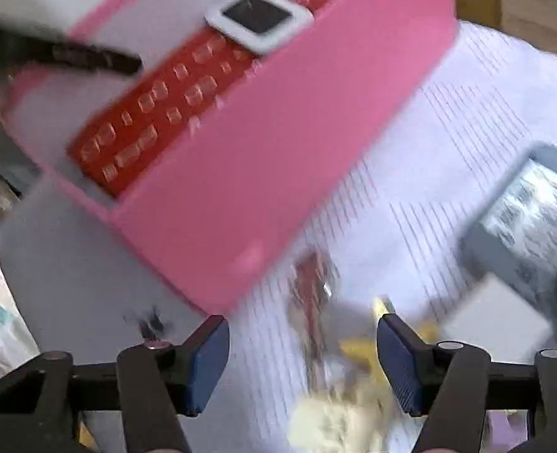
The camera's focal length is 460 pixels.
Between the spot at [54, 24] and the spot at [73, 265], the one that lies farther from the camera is the spot at [54, 24].
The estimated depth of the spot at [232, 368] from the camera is 23.8 cm.
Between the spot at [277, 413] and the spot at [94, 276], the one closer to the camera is the spot at [277, 413].
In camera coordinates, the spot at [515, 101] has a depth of 27.5 cm.
